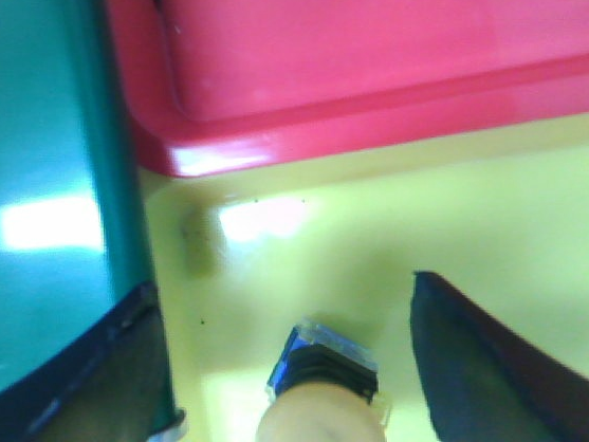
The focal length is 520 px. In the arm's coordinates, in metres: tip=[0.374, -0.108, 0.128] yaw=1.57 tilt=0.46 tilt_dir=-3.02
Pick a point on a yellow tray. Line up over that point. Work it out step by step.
Yellow tray: pixel (511, 212)
Spot straight below the gripper: (308, 272)
Gap right in the picture ~ 0.087 m
Gap up in the picture ~ 0.024 m
Picture right, in the arm's axes = (cos(yaw), sin(yaw)) = (cos(1.57), sin(1.57)) = (0.001, 1.000)
Picture up, in the arm's axes = (-sin(yaw), cos(yaw)) = (-1.000, 0.001)
Move = gap right * picture right + gap up * picture up = 0.087 * (0.001, 1.000) + 0.024 * (-1.000, 0.001) = (-0.024, 0.087) m
Target = tip + move = (0.374, -0.108) + (-0.024, 0.087) = (0.350, -0.021) m
Distance to move = sqrt((-0.024)**2 + 0.087**2) = 0.090 m
Lined up to begin with (within 0.02 m)? 0.090 >= 0.02, so no
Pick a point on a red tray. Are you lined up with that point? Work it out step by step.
Red tray: pixel (299, 45)
Spot straight below the gripper: (308, 272)
Gap right in the picture ~ 0.000 m
Gap up in the picture ~ 0.098 m
Picture right, in the arm's axes = (cos(yaw), sin(yaw)) = (cos(1.57), sin(1.57)) = (0.001, 1.000)
Picture up, in the arm's axes = (-sin(yaw), cos(yaw)) = (-1.000, 0.001)
Move = gap right * picture right + gap up * picture up = 0.000 * (0.001, 1.000) + 0.098 * (-1.000, 0.001) = (-0.098, 0.000) m
Target = tip + move = (0.374, -0.108) + (-0.098, 0.000) = (0.276, -0.108) m
Distance to move = sqrt((-0.098)**2 + 0.000**2) = 0.098 m
Lined up (within 0.02 m)? 0.098 >= 0.02, so no
